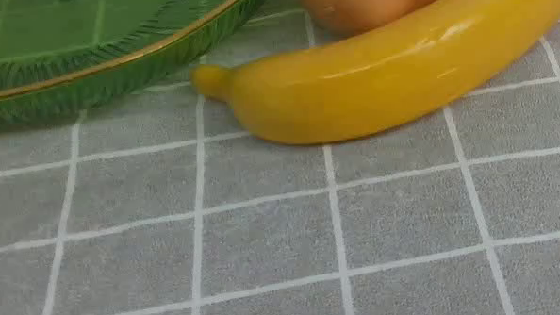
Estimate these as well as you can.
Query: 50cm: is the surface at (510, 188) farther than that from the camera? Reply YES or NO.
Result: NO
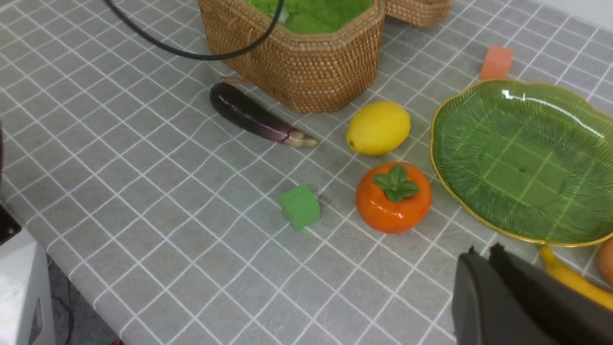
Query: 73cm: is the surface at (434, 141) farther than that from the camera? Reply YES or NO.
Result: NO
